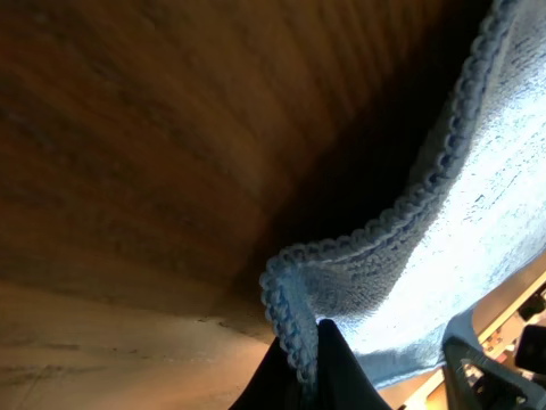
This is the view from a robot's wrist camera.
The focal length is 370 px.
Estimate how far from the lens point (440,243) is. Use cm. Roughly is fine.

13 centimetres

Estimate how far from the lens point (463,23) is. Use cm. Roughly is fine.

6 centimetres

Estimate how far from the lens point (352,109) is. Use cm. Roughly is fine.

6 centimetres

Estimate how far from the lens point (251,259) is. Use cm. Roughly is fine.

7 centimetres

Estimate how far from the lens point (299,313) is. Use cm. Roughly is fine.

8 centimetres

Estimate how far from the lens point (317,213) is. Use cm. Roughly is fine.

8 centimetres

